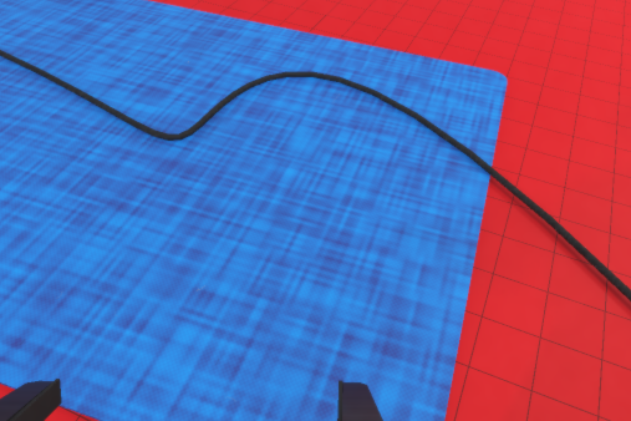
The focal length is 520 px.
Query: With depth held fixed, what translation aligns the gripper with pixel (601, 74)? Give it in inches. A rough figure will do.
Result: 9 inches to the right, then 3 inches up.
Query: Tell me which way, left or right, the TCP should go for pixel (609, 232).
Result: Right.
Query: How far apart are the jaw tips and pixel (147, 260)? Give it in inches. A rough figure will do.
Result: Approximately 6 inches.
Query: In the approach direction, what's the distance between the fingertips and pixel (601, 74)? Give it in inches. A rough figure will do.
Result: Approximately 12 inches.
